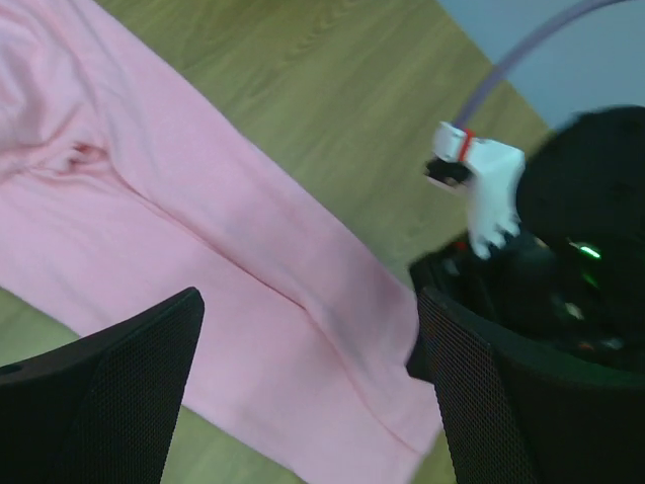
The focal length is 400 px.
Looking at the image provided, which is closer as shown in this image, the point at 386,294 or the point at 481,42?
the point at 386,294

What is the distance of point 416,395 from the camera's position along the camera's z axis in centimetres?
38.3

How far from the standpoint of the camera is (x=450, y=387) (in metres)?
0.114

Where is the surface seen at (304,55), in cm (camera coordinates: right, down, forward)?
(-1.9, -19.4, 41.3)

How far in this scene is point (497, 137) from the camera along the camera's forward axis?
0.489 meters

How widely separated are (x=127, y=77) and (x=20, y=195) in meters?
0.131

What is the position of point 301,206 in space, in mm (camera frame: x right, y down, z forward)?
(-20, -34, 379)

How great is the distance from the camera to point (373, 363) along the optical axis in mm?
374

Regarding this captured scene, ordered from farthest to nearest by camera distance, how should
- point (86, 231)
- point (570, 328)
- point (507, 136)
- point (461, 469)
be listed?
point (507, 136)
point (86, 231)
point (570, 328)
point (461, 469)

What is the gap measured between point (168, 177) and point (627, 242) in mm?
319

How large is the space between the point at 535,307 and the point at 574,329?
0.072ft

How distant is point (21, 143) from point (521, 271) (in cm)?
37.0

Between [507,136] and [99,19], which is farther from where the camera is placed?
[507,136]

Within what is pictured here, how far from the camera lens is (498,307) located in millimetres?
234

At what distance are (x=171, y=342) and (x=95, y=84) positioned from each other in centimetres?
30.6

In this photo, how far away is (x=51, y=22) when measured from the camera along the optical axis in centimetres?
33.0

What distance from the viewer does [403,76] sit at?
1.494 feet

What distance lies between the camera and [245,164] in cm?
36.6

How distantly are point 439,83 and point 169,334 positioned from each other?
45.6 centimetres

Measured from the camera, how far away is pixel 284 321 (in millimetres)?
352

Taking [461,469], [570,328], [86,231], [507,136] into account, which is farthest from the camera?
[507,136]

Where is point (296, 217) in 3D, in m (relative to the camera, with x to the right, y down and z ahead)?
(-0.025, -0.023, 0.375)

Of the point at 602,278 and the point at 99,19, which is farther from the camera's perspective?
the point at 99,19
